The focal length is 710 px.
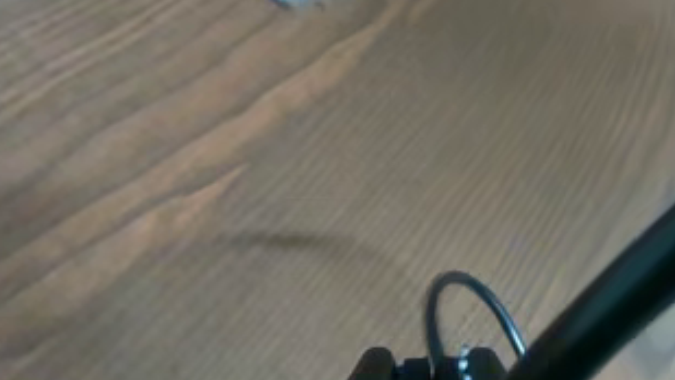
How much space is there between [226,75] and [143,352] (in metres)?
0.132

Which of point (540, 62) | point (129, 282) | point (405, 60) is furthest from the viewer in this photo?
point (540, 62)

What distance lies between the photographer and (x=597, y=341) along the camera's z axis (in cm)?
6.0

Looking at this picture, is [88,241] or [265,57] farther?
[265,57]

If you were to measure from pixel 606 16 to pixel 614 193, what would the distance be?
0.472 feet

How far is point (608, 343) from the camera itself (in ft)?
0.197

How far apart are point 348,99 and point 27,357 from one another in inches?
7.09

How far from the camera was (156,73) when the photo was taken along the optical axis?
1.086 ft

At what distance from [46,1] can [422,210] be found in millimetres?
195

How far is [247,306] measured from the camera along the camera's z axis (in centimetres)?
29.8

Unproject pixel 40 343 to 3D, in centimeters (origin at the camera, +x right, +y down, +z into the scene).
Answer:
(-10.3, 5.3, 26.9)

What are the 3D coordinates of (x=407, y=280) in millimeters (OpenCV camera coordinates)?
(33, 41, 327)

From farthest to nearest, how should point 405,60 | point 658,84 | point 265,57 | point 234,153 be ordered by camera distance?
1. point 658,84
2. point 405,60
3. point 265,57
4. point 234,153

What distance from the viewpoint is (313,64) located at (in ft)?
1.192

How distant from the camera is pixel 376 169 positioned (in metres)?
0.348

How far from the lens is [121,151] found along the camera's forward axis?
0.309 metres

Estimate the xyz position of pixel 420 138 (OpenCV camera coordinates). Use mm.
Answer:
(44, -27, 365)

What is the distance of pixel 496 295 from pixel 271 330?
111 mm

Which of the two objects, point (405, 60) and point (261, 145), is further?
point (405, 60)

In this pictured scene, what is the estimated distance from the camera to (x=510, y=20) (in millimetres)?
430

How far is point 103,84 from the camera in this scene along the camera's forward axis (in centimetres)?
32.0

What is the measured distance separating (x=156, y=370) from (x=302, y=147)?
11.8 cm

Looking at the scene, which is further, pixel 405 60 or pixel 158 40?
pixel 405 60
